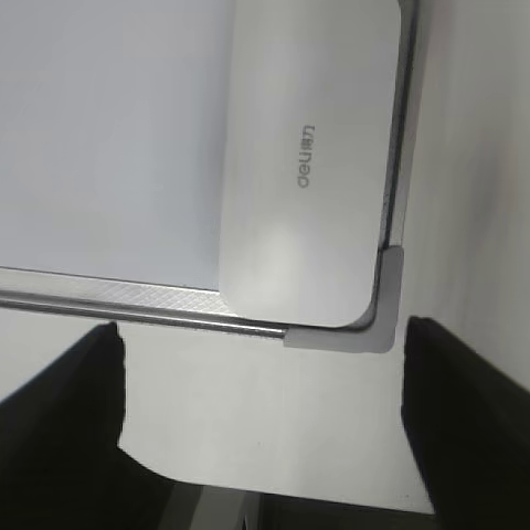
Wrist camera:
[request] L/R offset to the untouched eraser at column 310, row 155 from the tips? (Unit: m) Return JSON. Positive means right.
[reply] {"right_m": 0.021}
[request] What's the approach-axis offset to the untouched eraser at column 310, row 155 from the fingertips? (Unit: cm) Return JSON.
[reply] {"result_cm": 10.5}
